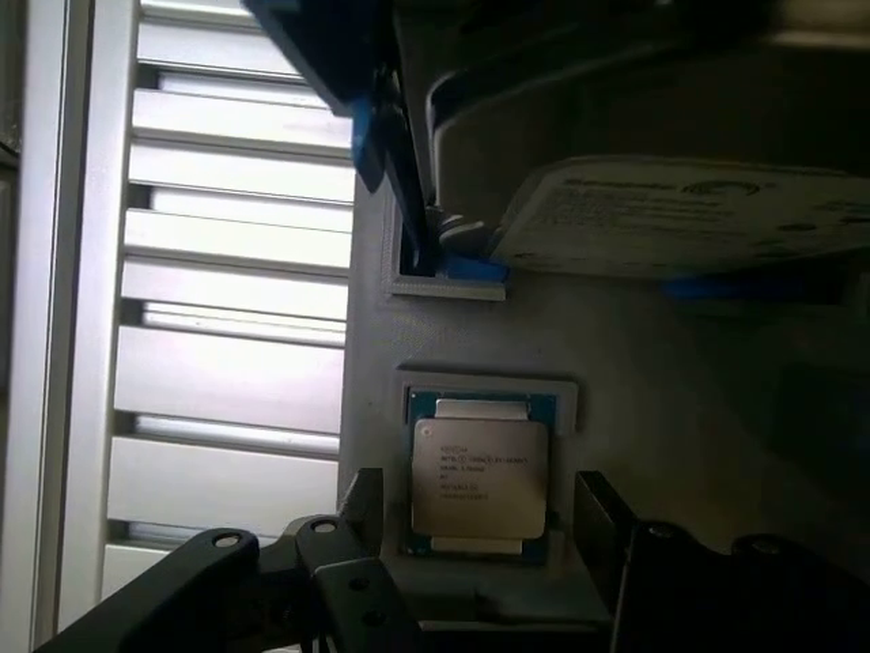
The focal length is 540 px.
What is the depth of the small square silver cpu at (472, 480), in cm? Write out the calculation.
Real span ~ 4.2 cm
Edge pixels: (412, 480), (547, 480)
Span in the image = 547 - 412 = 135 px
Distance from the camera = focal length * real span / span in the image = 540 * 4.2 / 135 = 16.8 cm
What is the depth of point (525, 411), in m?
0.167
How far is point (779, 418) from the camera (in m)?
0.174
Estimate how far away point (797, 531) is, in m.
0.176
